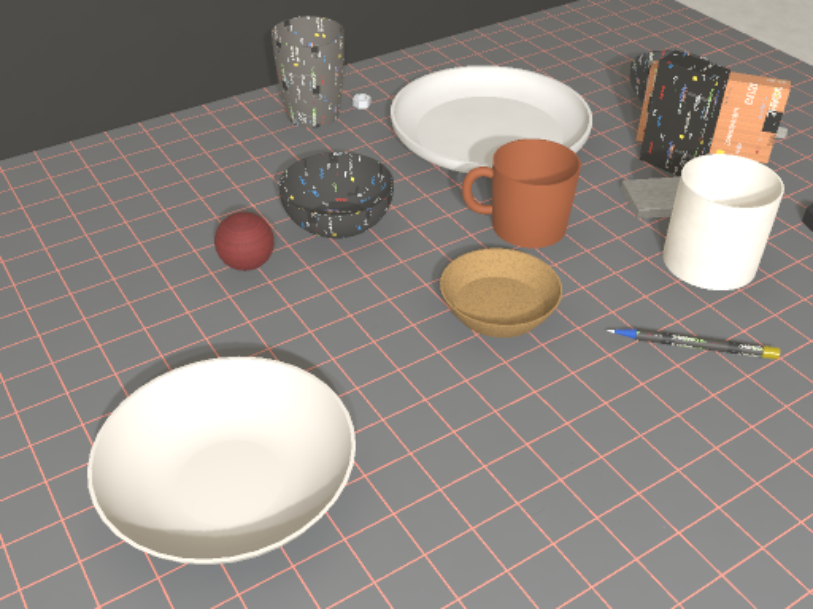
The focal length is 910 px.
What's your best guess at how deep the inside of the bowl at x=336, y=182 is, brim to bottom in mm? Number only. 44
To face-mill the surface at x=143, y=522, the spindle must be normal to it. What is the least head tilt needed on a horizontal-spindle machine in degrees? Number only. 54
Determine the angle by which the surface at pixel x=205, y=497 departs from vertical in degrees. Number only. 90
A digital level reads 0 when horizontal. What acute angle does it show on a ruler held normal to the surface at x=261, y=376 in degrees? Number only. 36
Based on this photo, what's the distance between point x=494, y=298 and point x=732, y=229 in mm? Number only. 223
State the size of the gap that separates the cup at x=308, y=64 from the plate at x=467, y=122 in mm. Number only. 64
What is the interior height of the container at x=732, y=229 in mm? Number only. 92
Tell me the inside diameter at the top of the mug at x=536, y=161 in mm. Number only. 83
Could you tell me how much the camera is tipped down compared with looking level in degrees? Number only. 41
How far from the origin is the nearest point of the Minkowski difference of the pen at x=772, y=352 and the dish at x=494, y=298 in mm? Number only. 50
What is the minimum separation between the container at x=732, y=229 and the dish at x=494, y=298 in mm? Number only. 125
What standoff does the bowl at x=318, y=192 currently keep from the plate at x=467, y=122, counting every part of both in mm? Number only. 78
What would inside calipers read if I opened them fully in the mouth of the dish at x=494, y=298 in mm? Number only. 108
